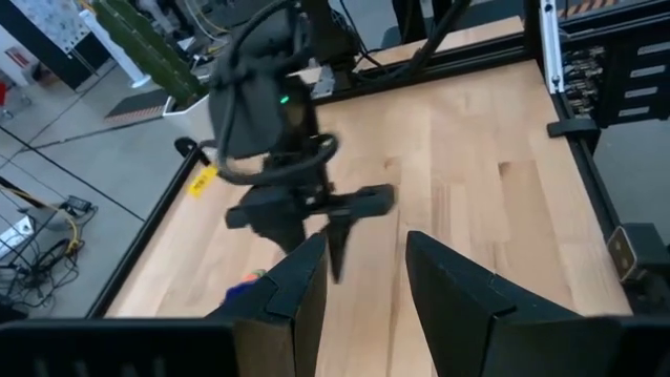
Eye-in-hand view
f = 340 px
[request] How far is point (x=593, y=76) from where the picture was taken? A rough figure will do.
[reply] 24in
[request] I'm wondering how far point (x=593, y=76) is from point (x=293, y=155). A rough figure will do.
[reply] 25in
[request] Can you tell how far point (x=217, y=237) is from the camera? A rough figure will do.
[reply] 24in
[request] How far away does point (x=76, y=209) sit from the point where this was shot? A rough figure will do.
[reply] 115in
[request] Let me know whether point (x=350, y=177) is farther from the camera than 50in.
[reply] no
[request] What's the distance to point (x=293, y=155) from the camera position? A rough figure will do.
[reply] 12in
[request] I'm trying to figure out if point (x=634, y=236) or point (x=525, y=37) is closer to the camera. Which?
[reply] point (x=634, y=236)
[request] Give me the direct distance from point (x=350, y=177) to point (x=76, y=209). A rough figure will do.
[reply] 128in
